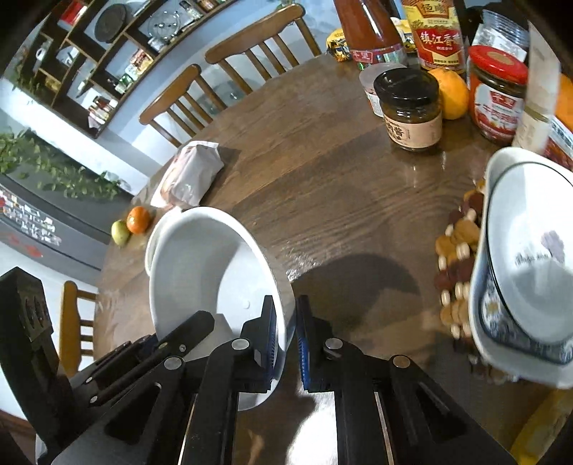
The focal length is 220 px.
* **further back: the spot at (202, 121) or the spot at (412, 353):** the spot at (202, 121)
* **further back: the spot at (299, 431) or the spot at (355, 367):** the spot at (299, 431)
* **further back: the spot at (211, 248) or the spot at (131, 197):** the spot at (131, 197)
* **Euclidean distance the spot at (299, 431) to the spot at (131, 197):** 171 centimetres
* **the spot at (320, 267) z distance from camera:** 19 centimetres
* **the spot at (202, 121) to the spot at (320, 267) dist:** 117 centimetres
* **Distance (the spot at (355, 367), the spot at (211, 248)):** 12 centimetres
